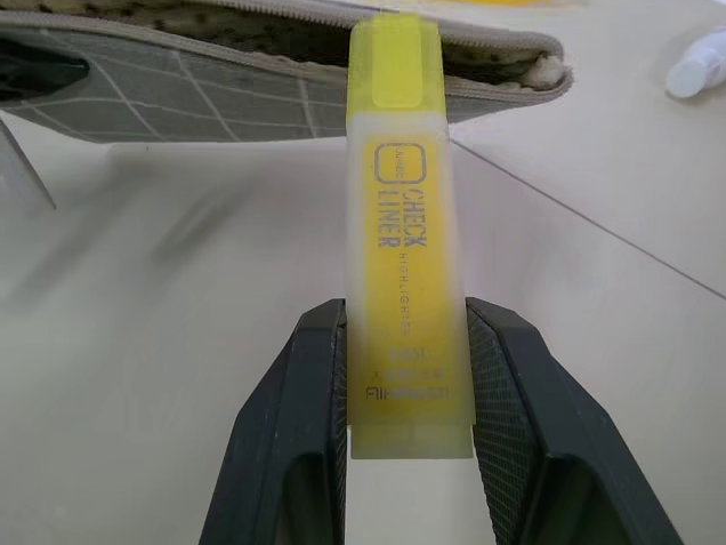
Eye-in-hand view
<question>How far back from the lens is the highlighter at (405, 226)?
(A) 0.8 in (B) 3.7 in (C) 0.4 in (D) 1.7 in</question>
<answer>(B) 3.7 in</answer>
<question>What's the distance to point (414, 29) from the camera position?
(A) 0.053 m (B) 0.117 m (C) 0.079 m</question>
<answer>(B) 0.117 m</answer>
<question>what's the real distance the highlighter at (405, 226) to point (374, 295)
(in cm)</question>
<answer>1.6 cm.</answer>
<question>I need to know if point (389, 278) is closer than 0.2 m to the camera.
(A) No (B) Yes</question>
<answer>(B) Yes</answer>
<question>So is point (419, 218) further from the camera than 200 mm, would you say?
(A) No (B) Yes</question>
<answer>(A) No</answer>
